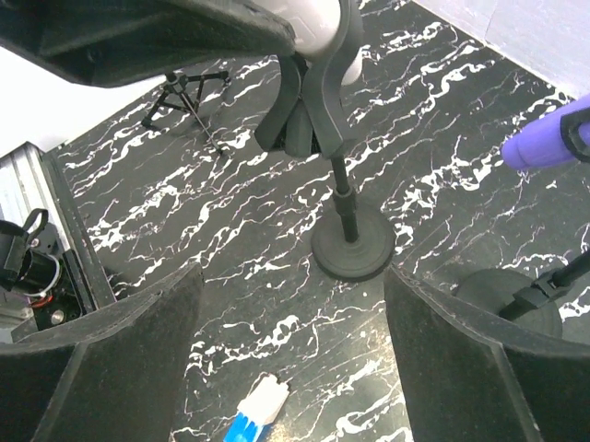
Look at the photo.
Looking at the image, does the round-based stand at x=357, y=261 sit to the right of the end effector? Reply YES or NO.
YES.

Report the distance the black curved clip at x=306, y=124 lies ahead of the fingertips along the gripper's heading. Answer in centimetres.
Ignoring sideways offset, the black curved clip at x=306, y=124 is ahead of the fingertips along the approach axis by 8.7 centimetres.

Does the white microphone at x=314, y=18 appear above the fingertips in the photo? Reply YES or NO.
YES.

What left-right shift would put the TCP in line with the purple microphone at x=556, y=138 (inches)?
The lateral offset of the purple microphone at x=556, y=138 from the gripper fingertips is 5.8 inches to the right.

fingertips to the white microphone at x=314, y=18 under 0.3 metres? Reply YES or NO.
YES.

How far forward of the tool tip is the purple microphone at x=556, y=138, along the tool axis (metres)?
Moving straight along its axis, the tool tip reaches the level of the purple microphone at x=556, y=138 after 0.084 metres.

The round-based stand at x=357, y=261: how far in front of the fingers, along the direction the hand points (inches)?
Along the gripper's pointing direction, the round-based stand at x=357, y=261 lies ahead of the fingertips by 7.3 inches.

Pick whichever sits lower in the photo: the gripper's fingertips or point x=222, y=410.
Point x=222, y=410 is lower in the photo.

